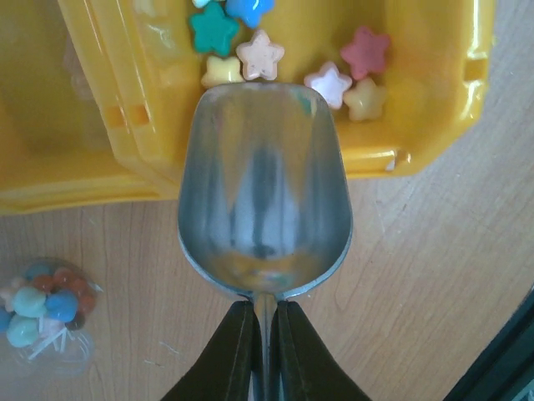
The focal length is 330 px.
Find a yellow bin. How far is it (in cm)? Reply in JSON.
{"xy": [417, 100], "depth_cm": 13.2}
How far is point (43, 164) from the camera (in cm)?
18.8
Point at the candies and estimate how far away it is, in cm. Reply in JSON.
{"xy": [260, 57], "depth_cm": 15.9}
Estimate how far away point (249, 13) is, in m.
0.153
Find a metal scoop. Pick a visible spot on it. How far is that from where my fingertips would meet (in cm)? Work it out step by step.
Where the fingertips would meet: at (266, 319), depth ≈ 9.5 cm
Metal scoop: at (263, 184), depth ≈ 10.9 cm
Ahead = object depth − fingertip depth = 10.9 − 9.5 = 1.4 cm
Right of the fingertips ≈ -0.1 cm
Down from the fingertips ≈ -4.0 cm
Straight-line distance = √(ahead² + right² + down²) = √(1.4² + (-0.1)² + (-4.0)²) = 4.2 cm
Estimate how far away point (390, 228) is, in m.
0.218
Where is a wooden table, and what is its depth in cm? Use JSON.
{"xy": [434, 276], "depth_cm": 23.4}
